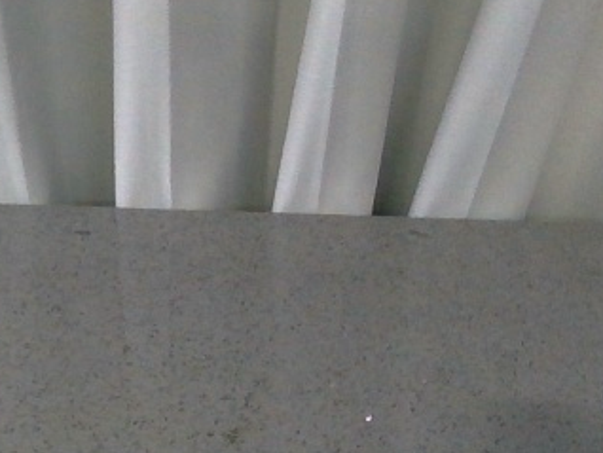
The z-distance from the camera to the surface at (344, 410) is 0.467 m.
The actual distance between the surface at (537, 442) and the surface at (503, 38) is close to 0.279 m.
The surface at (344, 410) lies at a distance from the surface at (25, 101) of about 0.339 m.
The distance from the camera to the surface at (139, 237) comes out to 0.606 m.
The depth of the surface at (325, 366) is 0.498 m.
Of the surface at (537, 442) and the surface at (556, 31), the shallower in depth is the surface at (537, 442).
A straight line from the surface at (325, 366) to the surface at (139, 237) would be 0.199 m long.
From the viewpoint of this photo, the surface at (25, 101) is 0.576 m away.
